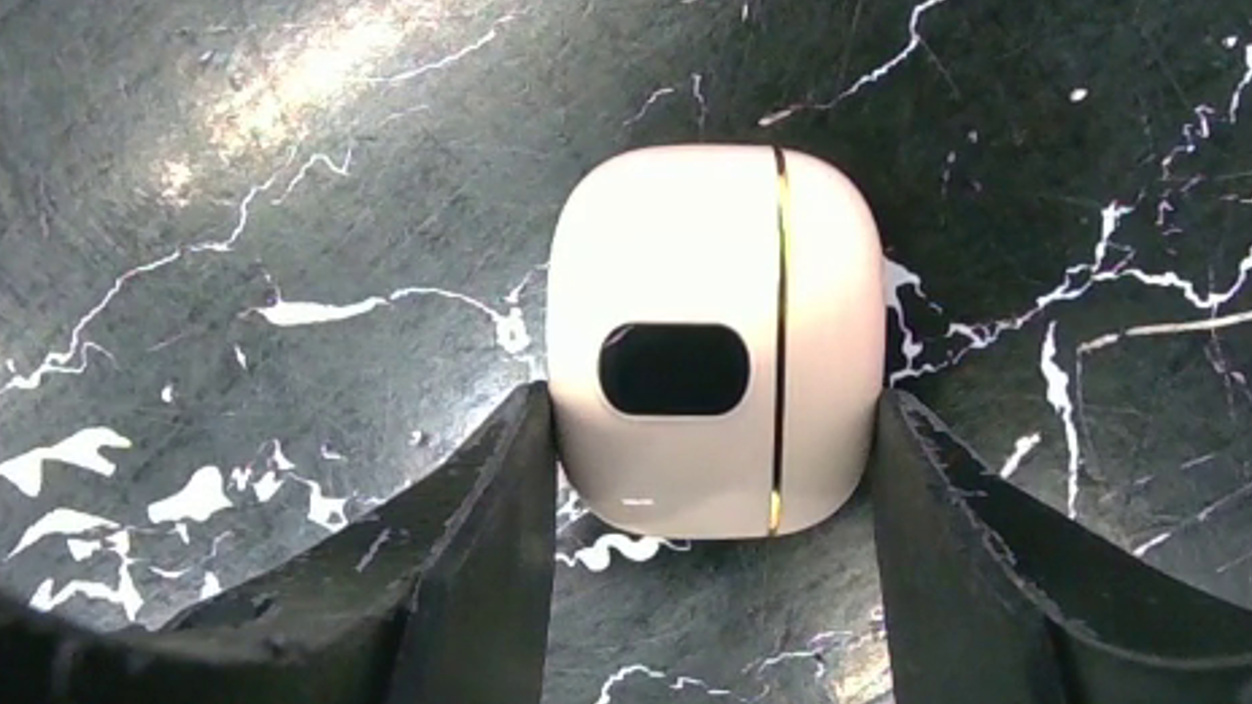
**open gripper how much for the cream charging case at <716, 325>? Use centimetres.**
Approximately 4.4 centimetres

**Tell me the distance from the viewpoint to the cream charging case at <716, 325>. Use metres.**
Approximately 0.136 metres

